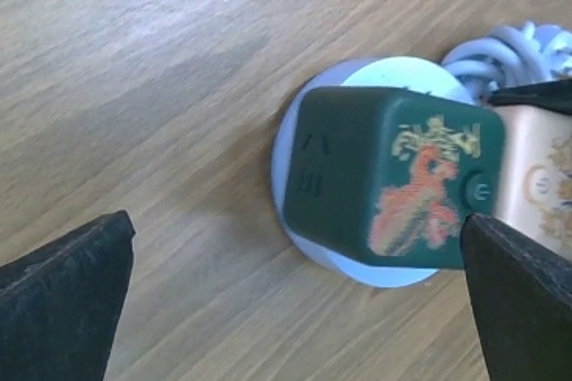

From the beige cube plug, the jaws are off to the left as seen in the photo.
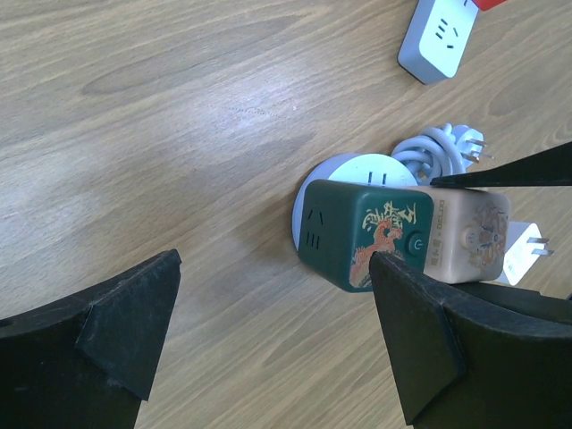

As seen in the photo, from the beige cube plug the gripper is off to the left.
